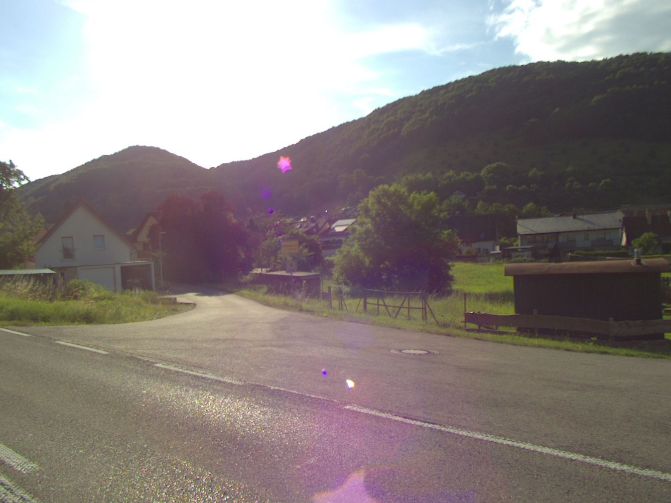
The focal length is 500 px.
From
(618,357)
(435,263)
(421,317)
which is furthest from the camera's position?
(435,263)

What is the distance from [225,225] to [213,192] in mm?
4249

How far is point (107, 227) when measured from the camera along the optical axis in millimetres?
45037

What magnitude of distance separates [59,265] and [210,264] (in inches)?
545

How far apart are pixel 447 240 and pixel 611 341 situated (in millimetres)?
27602

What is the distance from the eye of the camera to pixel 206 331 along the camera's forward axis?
36.8ft

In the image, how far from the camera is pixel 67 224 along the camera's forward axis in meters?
43.4

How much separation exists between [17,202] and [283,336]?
2641cm

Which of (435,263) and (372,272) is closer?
(372,272)

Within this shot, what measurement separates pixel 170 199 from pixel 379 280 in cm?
2688

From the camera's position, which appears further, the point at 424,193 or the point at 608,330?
the point at 424,193

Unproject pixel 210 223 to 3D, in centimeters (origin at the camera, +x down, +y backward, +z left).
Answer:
(-279, -4987, 1281)

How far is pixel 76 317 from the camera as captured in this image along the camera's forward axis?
13.1 meters

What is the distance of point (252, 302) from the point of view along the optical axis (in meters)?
27.6

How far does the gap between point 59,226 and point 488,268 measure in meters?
55.5

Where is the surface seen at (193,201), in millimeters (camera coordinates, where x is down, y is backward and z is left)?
(-5474, -54795, 16087)

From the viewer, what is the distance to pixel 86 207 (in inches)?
1734

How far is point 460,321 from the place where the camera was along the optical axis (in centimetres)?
1702

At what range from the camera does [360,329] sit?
12572mm

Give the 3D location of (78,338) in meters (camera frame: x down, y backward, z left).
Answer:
(1.63, -9.05, 4.92)

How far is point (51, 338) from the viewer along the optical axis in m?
8.96

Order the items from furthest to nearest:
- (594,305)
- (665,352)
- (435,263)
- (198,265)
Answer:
1. (198,265)
2. (435,263)
3. (594,305)
4. (665,352)

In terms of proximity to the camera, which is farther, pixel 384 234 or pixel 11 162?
pixel 384 234
